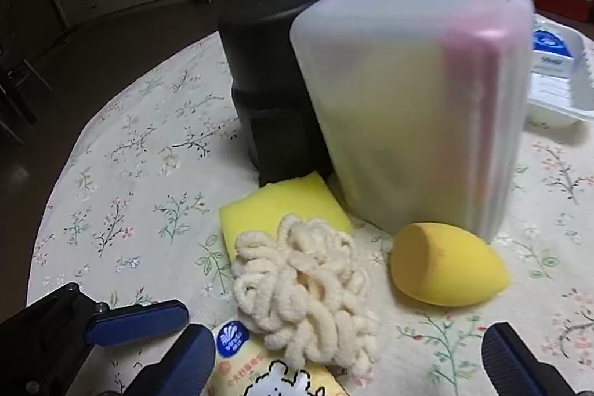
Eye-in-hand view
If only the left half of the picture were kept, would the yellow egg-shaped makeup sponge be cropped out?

Yes.

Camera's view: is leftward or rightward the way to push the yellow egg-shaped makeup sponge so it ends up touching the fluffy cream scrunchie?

Leftward.

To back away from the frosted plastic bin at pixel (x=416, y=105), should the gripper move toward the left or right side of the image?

Left.

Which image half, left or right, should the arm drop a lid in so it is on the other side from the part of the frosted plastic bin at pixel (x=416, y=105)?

Left.

